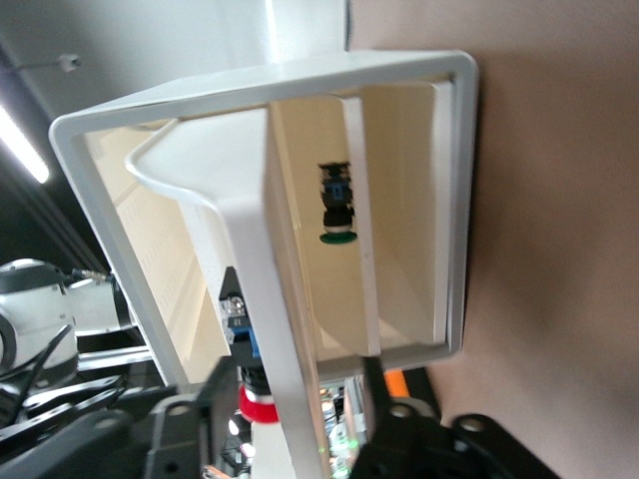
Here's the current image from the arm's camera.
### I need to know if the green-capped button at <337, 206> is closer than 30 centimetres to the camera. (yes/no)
No

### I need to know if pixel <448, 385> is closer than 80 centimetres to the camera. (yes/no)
Yes

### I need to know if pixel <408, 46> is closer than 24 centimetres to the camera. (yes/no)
No

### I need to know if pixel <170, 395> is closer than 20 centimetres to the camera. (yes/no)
No

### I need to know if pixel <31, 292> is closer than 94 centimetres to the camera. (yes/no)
Yes

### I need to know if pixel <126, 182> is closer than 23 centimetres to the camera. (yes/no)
No

